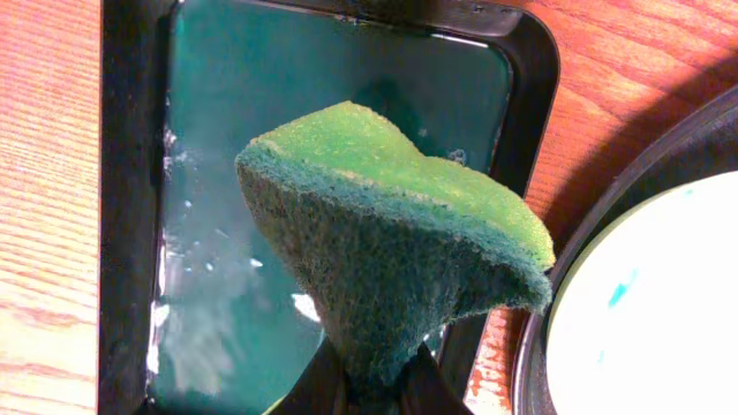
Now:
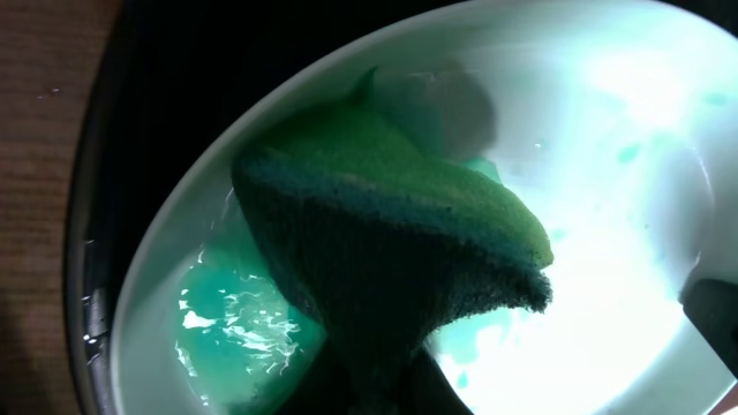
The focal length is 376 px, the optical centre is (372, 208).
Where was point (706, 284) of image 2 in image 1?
out of view
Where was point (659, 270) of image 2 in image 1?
out of view
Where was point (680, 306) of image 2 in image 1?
out of view
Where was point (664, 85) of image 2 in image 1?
out of view
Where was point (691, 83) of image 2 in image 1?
out of view
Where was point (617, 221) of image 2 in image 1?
out of view
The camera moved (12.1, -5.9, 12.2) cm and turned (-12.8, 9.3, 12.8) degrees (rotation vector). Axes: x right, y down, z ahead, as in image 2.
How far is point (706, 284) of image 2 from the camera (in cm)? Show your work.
Match in image 1: out of view, so can't triangulate
Estimated depth ≈ 11.6 cm
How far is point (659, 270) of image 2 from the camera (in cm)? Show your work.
Match in image 1: out of view, so can't triangulate
Estimated depth ≈ 12.0 cm
